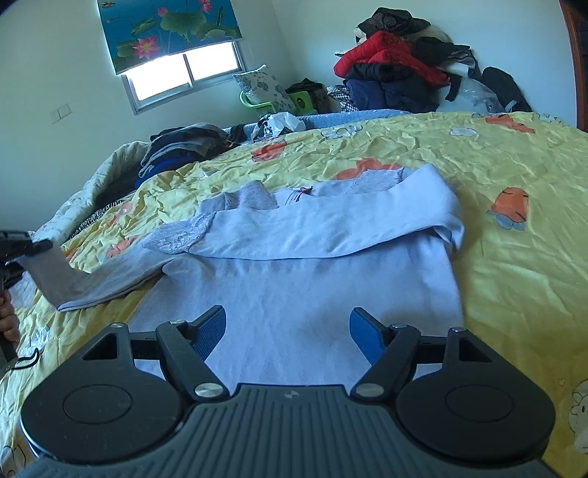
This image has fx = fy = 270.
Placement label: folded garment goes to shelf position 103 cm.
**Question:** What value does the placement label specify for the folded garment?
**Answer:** 103 cm

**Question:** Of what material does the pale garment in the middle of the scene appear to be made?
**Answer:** It appears to be made of soft woven fabric.

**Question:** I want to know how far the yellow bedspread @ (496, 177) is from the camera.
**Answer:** 27 centimeters

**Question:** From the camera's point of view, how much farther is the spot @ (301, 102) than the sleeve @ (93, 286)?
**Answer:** 184 centimeters

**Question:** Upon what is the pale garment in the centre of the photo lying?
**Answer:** On a yellow patterned bedspread

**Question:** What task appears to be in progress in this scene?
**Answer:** A garment appears to be being spread out or folded on a bed.

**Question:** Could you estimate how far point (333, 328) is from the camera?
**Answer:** 18 centimeters

